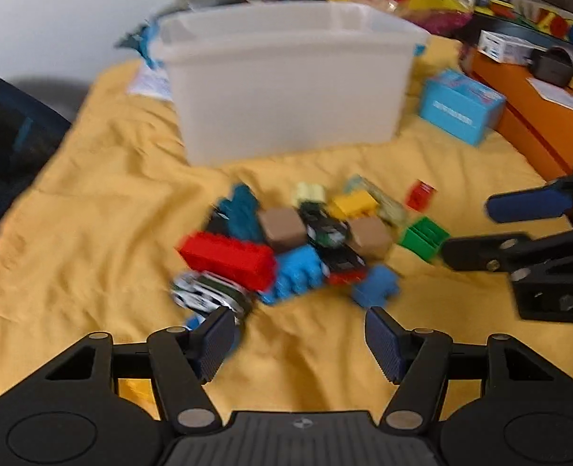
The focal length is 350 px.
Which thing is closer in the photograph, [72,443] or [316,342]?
[72,443]

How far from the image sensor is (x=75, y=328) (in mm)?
224

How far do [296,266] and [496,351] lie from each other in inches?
6.90

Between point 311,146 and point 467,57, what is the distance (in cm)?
39.0

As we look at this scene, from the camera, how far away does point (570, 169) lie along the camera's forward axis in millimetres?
313

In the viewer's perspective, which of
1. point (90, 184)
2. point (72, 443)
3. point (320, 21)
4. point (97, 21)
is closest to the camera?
point (72, 443)

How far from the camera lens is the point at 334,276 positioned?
0.789ft

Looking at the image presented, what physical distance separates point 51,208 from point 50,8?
71.8 cm

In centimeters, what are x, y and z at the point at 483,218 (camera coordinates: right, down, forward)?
(19.5, -1.4, 31.1)

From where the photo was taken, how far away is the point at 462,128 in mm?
414

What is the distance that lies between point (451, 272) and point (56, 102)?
3.451ft

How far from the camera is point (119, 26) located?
68.4 cm

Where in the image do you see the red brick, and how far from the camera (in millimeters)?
(229, 260), 229 millimeters

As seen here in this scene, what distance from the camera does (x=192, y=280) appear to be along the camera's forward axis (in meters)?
0.245

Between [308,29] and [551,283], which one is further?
[308,29]

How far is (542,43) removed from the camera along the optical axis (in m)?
0.451

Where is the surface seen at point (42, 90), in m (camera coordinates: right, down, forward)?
(-0.704, -0.408, 0.770)

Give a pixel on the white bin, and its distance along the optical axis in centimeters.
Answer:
[286,83], 30.8 centimeters

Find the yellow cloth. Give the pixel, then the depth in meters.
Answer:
[87, 229], 0.294 meters

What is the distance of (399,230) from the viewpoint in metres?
0.304
